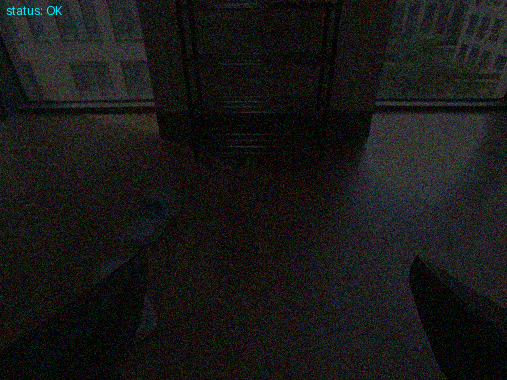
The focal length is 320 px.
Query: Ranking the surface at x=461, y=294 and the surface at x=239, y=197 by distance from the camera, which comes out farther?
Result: surface at x=239, y=197
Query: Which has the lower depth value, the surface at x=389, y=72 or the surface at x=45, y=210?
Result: surface at x=45, y=210
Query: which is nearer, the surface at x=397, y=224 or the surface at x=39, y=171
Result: surface at x=397, y=224
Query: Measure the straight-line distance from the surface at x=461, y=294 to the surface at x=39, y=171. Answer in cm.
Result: 144.3
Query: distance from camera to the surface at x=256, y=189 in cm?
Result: 109.1
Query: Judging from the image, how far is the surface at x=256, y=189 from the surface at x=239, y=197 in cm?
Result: 7.8
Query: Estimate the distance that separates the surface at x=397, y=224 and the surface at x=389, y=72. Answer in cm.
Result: 113.7
